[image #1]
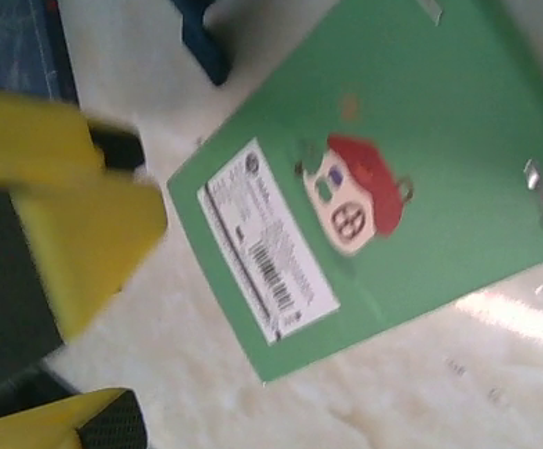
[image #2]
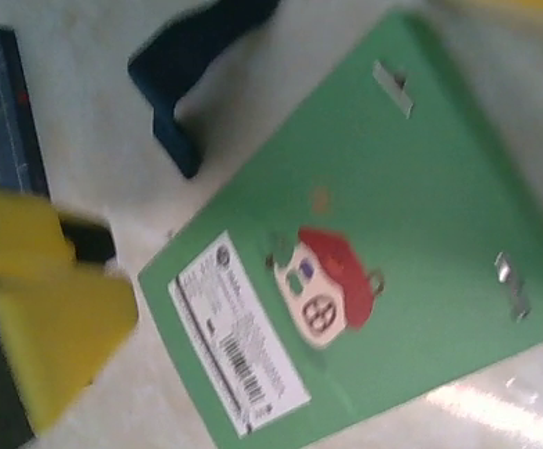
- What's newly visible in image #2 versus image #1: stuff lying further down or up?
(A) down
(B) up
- B
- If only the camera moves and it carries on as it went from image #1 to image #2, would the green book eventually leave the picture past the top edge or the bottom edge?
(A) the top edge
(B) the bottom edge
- B
